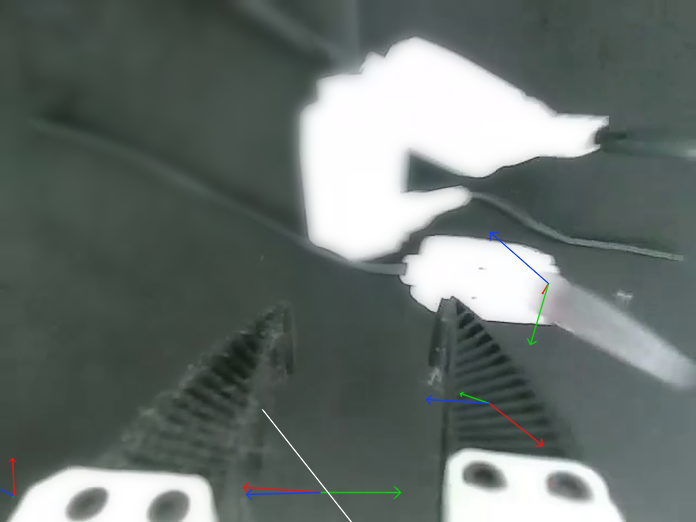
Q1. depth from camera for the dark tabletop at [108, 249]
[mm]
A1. 164

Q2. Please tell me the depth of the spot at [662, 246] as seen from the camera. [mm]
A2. 236

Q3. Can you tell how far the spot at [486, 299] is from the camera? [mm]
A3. 188

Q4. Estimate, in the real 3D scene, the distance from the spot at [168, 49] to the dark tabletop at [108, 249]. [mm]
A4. 67

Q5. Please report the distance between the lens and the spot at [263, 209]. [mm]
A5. 175

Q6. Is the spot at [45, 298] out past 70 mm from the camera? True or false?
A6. true

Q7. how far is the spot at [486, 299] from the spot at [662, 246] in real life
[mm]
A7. 110

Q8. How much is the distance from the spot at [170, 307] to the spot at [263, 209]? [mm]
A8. 48

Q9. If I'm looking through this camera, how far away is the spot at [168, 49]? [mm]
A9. 154

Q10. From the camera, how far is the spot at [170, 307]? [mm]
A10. 175

